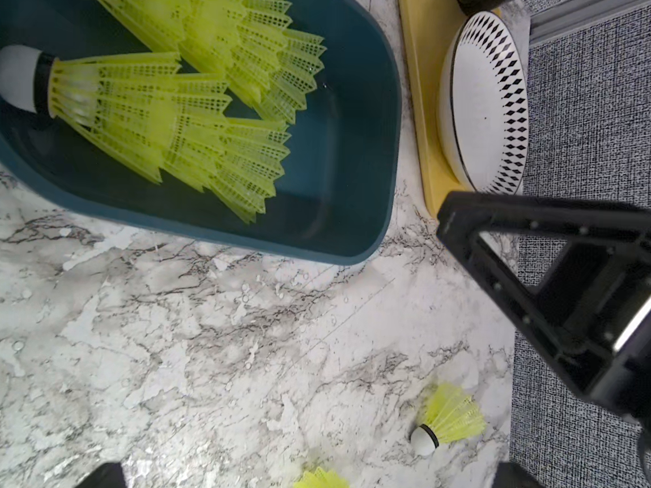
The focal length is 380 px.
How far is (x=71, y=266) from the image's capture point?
19.6 cm

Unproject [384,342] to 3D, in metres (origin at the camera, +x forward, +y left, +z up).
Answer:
(0.385, -0.059, -0.094)

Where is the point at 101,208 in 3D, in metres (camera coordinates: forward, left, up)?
(0.150, 0.092, 0.013)

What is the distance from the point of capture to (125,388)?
8.40 inches

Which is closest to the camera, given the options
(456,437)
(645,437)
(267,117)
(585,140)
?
(645,437)

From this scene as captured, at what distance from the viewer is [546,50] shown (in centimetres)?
69.9

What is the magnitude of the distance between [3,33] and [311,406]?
11.77 inches

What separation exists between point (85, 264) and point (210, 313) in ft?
0.270

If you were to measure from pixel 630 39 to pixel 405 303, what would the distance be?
551 millimetres

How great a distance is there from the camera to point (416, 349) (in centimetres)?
42.5

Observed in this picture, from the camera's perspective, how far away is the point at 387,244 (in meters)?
0.387

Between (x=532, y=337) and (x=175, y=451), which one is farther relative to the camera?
(x=175, y=451)

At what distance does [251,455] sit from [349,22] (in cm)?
29.8

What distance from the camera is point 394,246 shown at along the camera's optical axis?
0.395 metres

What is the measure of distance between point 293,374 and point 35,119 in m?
0.231

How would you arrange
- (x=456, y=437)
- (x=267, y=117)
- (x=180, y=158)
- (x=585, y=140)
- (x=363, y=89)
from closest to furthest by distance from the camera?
(x=180, y=158) → (x=267, y=117) → (x=363, y=89) → (x=456, y=437) → (x=585, y=140)

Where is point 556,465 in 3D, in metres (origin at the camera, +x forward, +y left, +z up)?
(0.628, -0.374, -0.340)

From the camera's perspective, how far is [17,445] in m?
0.177

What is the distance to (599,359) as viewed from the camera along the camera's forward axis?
130mm

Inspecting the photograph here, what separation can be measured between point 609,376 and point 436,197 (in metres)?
0.323

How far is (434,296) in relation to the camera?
450mm

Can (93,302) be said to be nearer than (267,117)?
Yes
